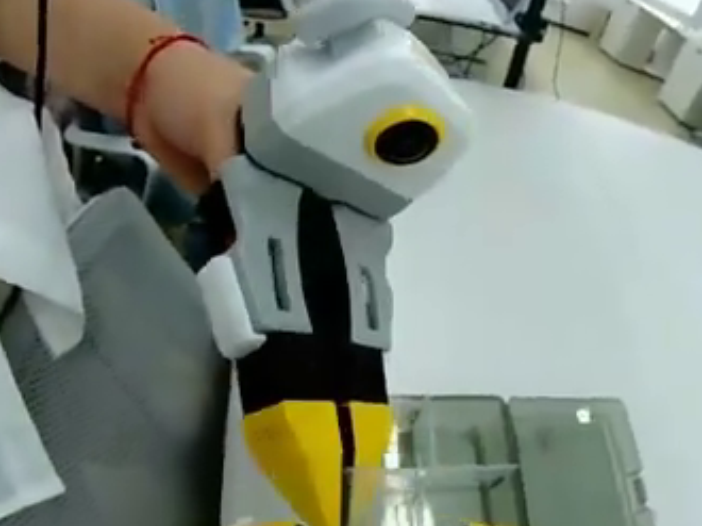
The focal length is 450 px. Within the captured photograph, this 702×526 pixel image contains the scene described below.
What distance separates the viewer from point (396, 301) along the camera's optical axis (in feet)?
1.308

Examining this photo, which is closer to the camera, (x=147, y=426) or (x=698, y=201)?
(x=147, y=426)

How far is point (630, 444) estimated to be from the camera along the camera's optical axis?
0.933 ft

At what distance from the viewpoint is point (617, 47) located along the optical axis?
146.47 inches

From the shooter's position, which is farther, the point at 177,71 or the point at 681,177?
the point at 681,177

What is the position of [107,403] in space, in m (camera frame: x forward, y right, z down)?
(0.241, -0.153, 0.081)

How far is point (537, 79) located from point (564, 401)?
3.146 m

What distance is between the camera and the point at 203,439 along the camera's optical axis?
1.025ft

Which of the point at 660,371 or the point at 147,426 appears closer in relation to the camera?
the point at 147,426

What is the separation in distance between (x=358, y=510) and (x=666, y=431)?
1.193 feet

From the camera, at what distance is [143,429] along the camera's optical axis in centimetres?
26.5

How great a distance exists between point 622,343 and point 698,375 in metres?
0.111

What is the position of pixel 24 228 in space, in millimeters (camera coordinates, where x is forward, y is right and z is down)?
(156, -140, -20)

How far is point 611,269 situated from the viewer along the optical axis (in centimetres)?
46.4

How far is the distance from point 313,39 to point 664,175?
2.539 ft

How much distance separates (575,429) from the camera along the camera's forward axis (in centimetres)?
29.7

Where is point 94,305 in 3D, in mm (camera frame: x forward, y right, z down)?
(241, -156, 21)

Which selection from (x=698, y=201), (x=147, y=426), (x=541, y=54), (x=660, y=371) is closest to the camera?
(x=147, y=426)

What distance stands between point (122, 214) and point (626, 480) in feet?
1.339

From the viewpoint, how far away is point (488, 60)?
2.602m

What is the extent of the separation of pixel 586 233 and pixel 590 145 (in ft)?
0.845

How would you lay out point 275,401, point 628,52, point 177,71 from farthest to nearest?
point 628,52 > point 177,71 > point 275,401

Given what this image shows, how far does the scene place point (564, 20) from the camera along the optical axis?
4122 millimetres
